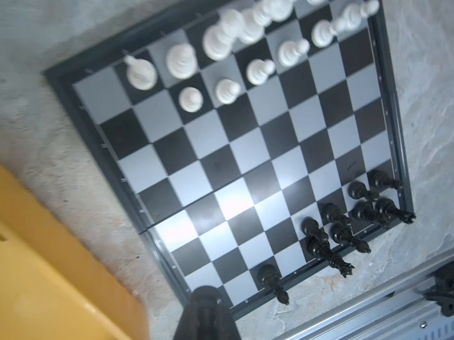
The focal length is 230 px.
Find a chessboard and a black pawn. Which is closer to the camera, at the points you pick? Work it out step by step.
Chessboard: pixel (221, 175), depth ≈ 19.2 cm
Black pawn: pixel (270, 276), depth ≈ 21.8 cm
Compare the depths: 19.2 < 21.8
Closer: chessboard
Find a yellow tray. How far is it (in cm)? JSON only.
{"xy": [1, 301], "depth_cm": 20.1}
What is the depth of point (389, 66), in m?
0.195
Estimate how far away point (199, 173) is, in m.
0.188
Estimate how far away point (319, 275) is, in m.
0.267
